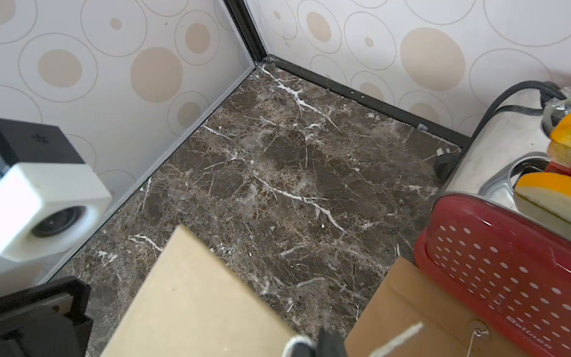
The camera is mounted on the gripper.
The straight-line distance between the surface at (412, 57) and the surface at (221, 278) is 0.481 m.
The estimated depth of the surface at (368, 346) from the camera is 0.393 m.
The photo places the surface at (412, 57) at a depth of 0.482 m.
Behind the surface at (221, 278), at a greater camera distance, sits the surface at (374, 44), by 0.408 m.
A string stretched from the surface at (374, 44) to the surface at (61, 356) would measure 0.524 m.
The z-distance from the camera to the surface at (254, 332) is 0.104 m.
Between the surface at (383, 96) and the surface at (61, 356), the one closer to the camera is the surface at (61, 356).
